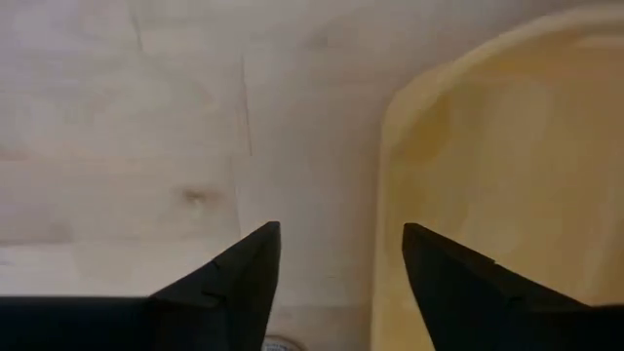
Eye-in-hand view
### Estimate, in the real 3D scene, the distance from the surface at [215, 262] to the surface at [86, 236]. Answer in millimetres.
Estimated: 144 mm.

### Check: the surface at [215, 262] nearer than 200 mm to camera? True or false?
true

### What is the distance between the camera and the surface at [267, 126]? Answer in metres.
Looks like 0.146 m.

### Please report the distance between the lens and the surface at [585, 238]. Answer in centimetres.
Approximately 16.1 cm.

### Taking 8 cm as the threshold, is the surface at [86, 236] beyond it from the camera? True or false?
true

